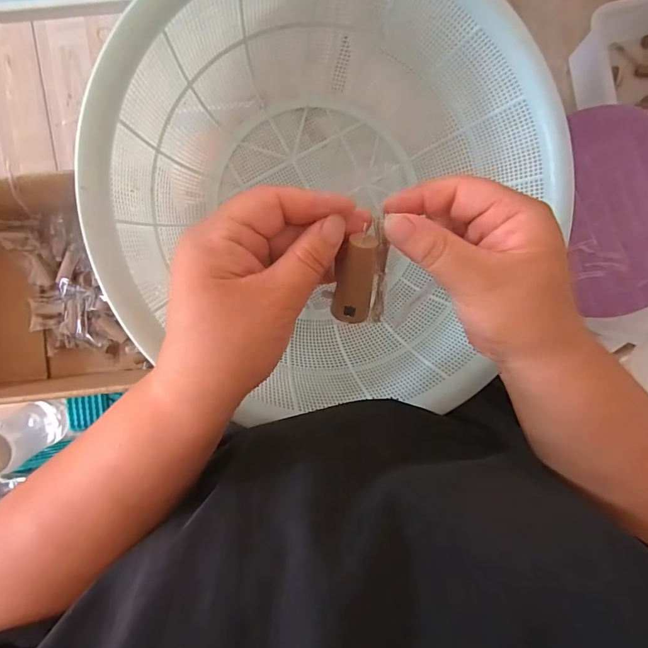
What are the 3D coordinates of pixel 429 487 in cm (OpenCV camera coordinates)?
(5.3, 8.1, 21.7)

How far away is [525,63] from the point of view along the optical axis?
11.29 inches

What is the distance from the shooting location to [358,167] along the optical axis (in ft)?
1.229

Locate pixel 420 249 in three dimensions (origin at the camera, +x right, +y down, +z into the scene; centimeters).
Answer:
(4.8, -3.8, 20.4)

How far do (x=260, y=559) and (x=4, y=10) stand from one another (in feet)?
1.213

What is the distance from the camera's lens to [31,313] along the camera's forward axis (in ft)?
2.095

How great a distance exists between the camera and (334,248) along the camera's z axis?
0.206m

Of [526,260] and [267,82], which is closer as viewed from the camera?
[526,260]

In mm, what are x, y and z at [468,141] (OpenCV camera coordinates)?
(126, -160, 354)

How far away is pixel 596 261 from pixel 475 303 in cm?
46.5

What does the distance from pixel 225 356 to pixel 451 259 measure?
117mm

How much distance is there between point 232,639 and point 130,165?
26.0 centimetres

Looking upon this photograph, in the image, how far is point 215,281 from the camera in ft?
0.587

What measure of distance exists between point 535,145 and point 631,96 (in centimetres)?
69.6

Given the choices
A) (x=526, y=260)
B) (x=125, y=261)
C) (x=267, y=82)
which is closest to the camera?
(x=526, y=260)

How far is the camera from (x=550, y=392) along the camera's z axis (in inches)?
8.57

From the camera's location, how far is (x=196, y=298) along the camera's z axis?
7.08 inches

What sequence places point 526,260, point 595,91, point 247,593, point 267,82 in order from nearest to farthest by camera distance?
point 247,593
point 526,260
point 267,82
point 595,91

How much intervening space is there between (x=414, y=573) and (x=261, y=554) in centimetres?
6.5

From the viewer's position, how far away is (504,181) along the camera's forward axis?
0.345 metres

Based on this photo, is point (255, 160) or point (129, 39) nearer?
point (129, 39)

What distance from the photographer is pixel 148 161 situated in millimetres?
283

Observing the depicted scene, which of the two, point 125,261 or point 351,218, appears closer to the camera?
point 351,218
